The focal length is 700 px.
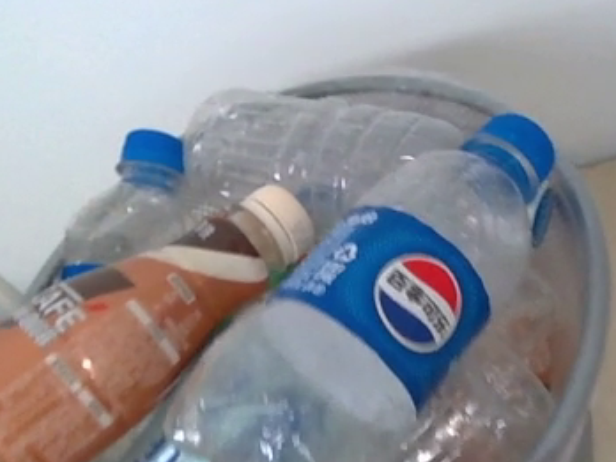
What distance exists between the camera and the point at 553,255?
0.805 feet

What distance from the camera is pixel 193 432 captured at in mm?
189

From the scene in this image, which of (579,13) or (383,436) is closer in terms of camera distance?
(383,436)

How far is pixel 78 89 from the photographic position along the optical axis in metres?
0.611

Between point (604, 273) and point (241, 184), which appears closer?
point (604, 273)

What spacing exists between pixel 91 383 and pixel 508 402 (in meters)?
0.138

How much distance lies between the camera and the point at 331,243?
206 millimetres

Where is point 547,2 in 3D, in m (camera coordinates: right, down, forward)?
(0.181, -0.171, 0.525)

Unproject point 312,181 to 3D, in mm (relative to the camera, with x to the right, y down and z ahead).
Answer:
(2, -20, 288)

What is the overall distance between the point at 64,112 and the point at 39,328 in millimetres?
431

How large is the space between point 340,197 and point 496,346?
86 mm

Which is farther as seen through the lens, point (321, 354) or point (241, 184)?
point (241, 184)

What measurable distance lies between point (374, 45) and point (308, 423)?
1.421ft

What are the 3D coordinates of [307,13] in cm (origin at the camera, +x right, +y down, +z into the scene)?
(0.1, -16.4, 54.6)

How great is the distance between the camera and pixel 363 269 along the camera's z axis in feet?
0.630

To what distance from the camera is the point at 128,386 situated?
0.783 ft

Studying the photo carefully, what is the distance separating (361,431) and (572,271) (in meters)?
0.101

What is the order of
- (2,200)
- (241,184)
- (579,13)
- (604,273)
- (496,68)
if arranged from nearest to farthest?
1. (604,273)
2. (241,184)
3. (579,13)
4. (496,68)
5. (2,200)

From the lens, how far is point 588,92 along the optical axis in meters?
0.579

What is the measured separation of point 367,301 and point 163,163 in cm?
17.8

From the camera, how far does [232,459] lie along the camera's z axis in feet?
0.607

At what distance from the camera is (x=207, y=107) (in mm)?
335

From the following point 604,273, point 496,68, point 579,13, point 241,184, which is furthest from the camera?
point 496,68
